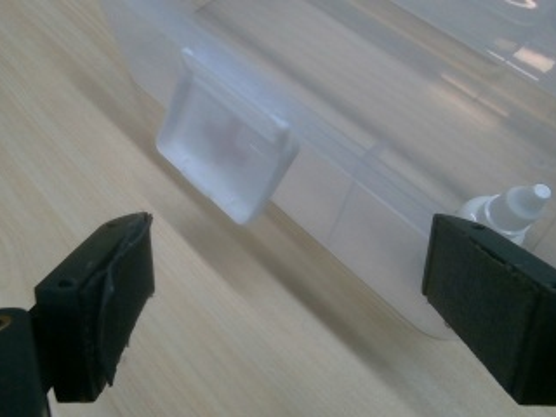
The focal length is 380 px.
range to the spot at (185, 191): 246 millimetres.
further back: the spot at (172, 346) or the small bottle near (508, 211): The spot at (172, 346).
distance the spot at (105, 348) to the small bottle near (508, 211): 170 millimetres.
